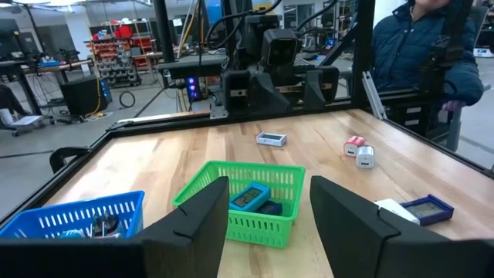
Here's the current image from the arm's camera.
In terms of distance from the viewer, the white plug cube at column 366, row 157 is, compared with the green tray at column 255, row 228, farther.
To place the green tray at column 255, row 228 at the blue tray at column 40, row 223, the robot would have to move it horizontally to the left in the image.
For the blue tray at column 40, row 223 to get to the white plug cube at column 366, row 157, it must be dragged across the image to the right.
